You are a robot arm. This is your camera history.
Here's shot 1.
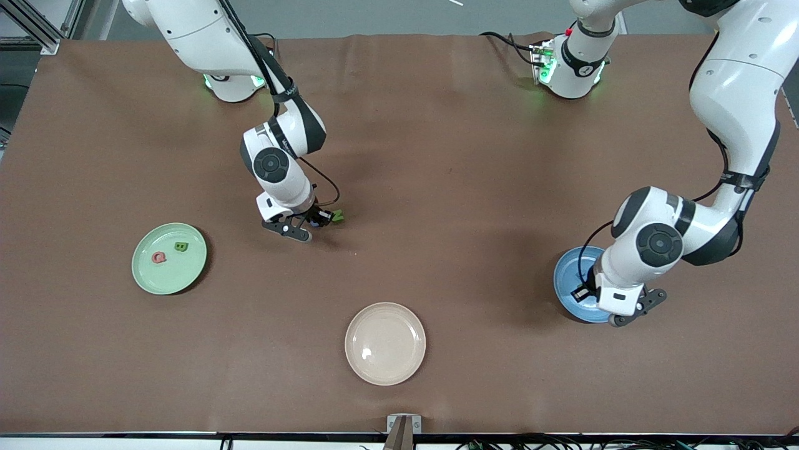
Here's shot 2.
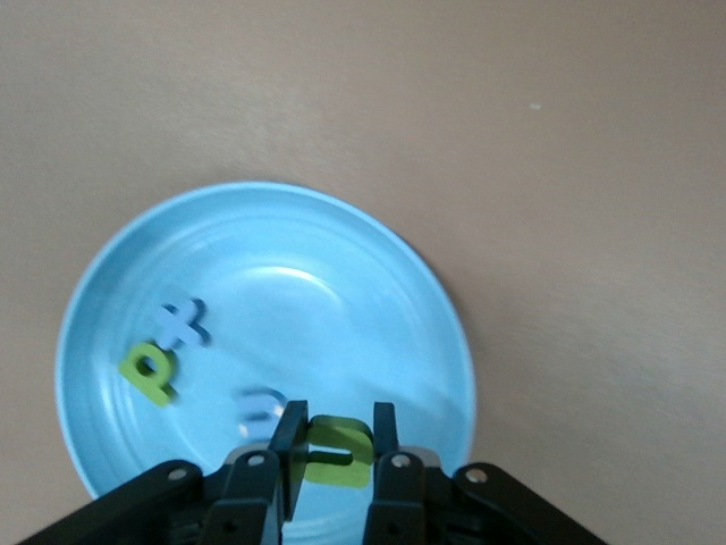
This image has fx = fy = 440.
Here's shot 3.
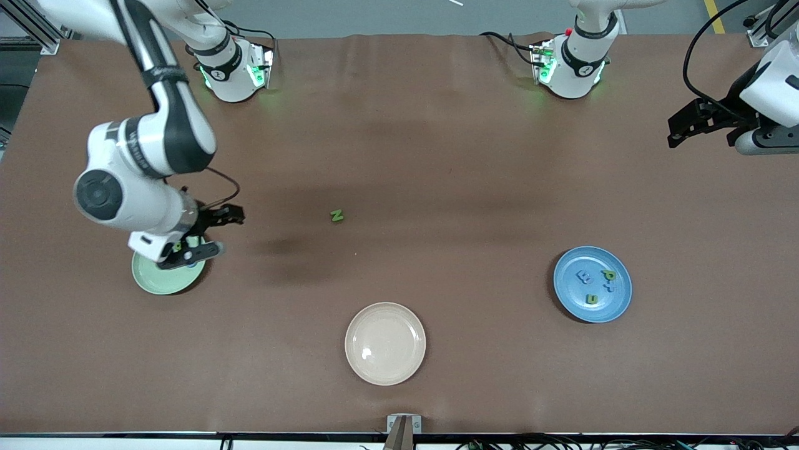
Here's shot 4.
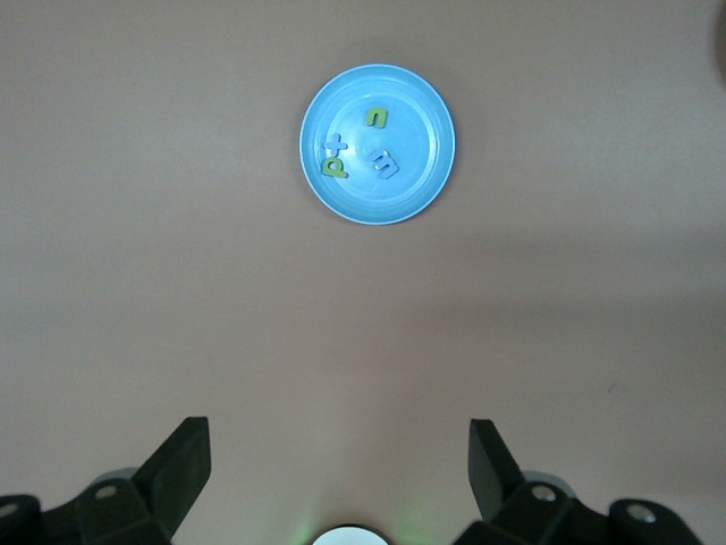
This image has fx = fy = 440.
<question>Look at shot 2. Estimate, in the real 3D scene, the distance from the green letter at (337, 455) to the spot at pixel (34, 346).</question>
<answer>19.5 centimeters.</answer>
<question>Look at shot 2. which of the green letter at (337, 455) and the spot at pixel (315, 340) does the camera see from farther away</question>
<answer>The spot at pixel (315, 340).</answer>
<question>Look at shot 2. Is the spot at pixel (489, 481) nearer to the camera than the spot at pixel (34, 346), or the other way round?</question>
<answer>The spot at pixel (489, 481).</answer>
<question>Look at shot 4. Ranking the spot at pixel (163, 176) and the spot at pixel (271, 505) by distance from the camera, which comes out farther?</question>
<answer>The spot at pixel (271, 505).</answer>
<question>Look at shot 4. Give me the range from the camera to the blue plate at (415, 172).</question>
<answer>58.3 centimeters.</answer>
